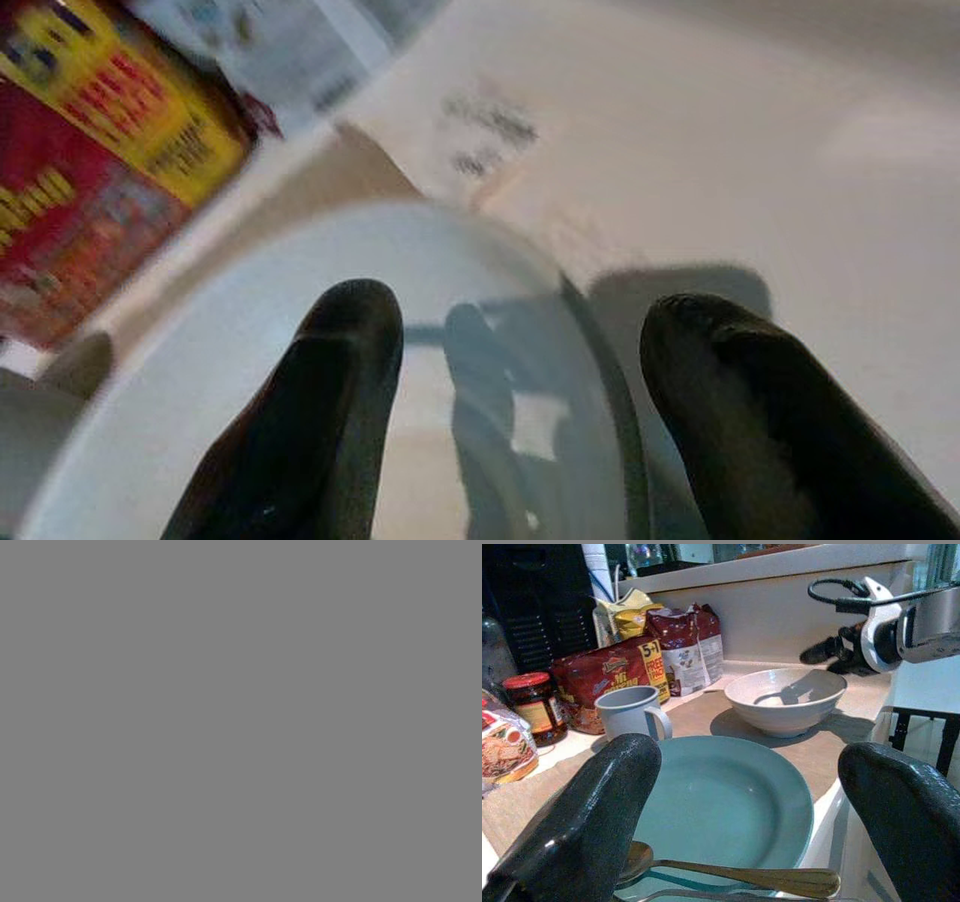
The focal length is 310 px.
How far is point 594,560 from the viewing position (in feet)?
2.108

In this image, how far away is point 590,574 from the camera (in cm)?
64.7

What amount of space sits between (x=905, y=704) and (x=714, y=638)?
440 millimetres

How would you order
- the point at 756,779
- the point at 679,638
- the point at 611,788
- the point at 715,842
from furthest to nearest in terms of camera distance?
the point at 679,638 > the point at 756,779 > the point at 715,842 > the point at 611,788

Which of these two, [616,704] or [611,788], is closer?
[611,788]

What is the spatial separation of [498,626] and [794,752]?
0.473 m

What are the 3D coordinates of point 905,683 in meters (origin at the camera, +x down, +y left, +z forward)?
(-0.091, -0.388, 0.639)

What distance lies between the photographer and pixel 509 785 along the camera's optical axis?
0.375 m

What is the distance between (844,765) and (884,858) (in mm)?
30

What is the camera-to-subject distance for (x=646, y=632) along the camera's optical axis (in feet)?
1.901

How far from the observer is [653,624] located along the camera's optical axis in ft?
1.895

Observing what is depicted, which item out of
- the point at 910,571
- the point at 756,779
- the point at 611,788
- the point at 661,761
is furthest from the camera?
the point at 910,571

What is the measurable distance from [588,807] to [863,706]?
483mm

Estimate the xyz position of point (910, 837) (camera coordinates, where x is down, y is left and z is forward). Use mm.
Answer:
(26, -43, 70)

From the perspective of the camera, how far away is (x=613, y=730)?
0.384 metres

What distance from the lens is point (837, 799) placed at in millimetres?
312

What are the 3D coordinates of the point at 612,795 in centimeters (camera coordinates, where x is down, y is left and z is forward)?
(1.6, 2.5, 6.9)

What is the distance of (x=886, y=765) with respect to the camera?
8.0 cm

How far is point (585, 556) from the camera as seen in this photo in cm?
62.8

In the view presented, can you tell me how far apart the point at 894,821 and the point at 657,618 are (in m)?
0.579

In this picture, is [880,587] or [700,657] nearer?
[880,587]

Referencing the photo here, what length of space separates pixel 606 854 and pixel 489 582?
0.639 meters

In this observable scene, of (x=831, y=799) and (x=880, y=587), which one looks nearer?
(x=831, y=799)
